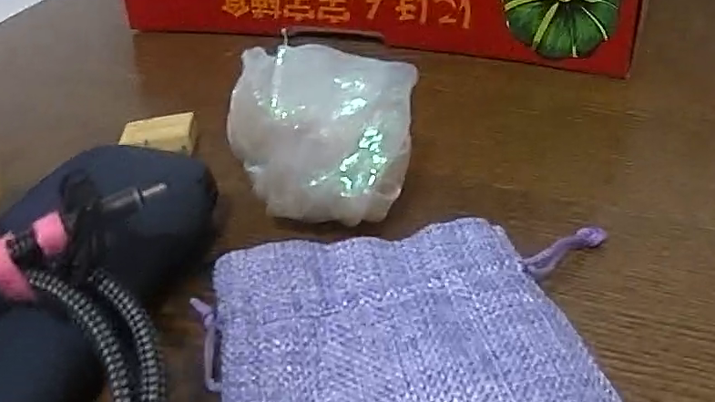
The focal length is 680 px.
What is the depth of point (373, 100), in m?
0.196
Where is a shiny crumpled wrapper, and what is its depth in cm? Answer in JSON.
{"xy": [320, 135], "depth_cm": 19.2}
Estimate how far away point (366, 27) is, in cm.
35.4
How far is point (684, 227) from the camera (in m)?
0.230
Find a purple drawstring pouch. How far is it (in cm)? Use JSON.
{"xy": [434, 381], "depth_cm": 16.6}
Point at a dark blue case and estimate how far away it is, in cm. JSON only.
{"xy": [106, 226], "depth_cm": 15.4}
